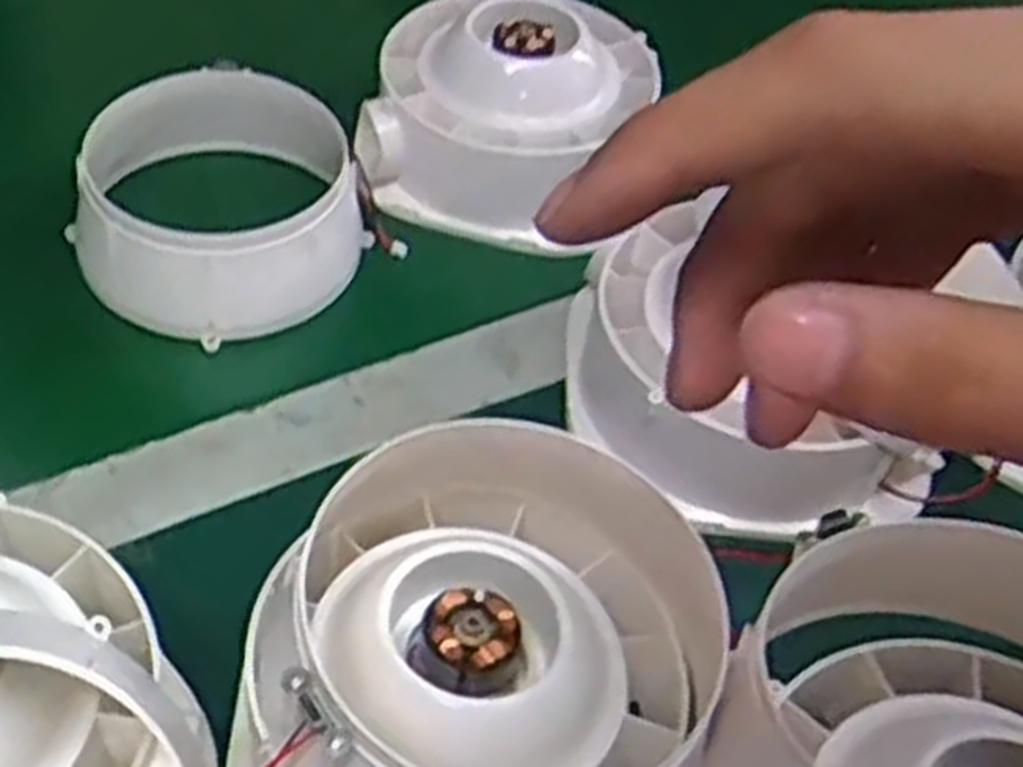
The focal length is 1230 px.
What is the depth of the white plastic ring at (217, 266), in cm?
54.0
